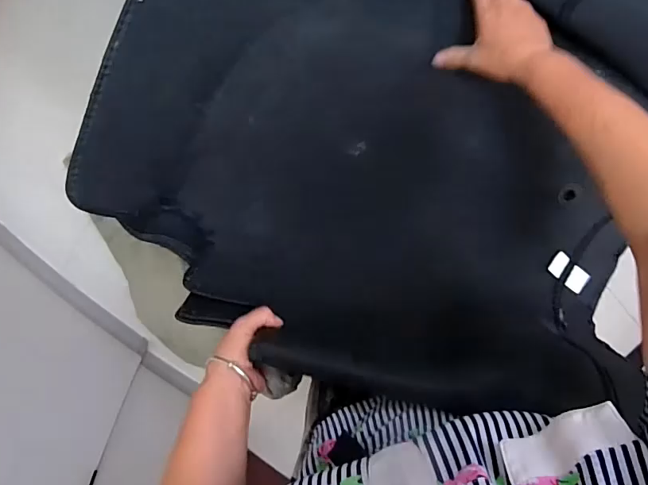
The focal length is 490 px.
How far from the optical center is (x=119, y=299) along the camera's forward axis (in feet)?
4.32

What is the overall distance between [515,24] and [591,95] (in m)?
0.14

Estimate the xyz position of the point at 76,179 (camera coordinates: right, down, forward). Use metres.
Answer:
(-0.317, -0.075, 0.560)

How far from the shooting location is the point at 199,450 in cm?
43.7

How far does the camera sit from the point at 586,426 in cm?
23.9

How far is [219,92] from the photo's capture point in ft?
1.95

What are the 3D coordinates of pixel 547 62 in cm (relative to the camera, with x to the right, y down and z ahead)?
(19.8, -16.4, 38.7)

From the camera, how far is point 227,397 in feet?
1.58

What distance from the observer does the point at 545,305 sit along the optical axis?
670 millimetres

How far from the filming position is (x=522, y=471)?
0.24m

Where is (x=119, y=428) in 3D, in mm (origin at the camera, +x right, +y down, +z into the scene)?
(-497, 436, 1028)

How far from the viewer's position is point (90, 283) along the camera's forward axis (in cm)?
126.2

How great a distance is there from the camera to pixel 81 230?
1.22 m
